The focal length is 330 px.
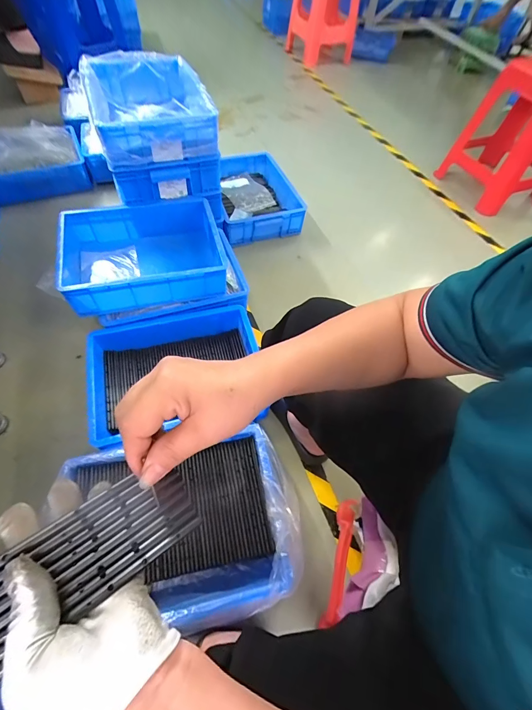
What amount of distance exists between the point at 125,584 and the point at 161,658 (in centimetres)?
5.3

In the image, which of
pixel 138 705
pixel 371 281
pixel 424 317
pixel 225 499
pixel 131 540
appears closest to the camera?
pixel 138 705

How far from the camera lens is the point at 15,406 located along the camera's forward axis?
831 millimetres

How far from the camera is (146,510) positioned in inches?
9.89

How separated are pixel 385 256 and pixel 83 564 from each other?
156.2 cm

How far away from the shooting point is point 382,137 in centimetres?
208.2

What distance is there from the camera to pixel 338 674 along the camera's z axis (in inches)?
11.77

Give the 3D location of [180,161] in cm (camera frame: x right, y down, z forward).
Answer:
(-25.0, -57.0, 95.7)

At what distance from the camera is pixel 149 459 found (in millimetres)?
233

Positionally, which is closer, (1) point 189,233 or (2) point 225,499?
(2) point 225,499

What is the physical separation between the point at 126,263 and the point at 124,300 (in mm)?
197

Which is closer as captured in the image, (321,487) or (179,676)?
(179,676)

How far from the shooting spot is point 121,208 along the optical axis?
0.950 meters

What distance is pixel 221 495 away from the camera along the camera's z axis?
66.9cm

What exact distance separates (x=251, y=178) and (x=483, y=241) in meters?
1.076

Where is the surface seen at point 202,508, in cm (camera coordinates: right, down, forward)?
(-12.8, 30.9, 65.6)

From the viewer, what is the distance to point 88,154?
1332mm

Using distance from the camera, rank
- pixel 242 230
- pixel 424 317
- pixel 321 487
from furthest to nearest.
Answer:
pixel 242 230
pixel 321 487
pixel 424 317

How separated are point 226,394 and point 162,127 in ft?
2.916

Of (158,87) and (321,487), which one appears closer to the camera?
(321,487)

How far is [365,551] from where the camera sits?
502mm

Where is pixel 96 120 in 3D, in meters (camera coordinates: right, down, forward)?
(-0.424, -0.585, 0.812)

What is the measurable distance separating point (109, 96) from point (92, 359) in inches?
35.93
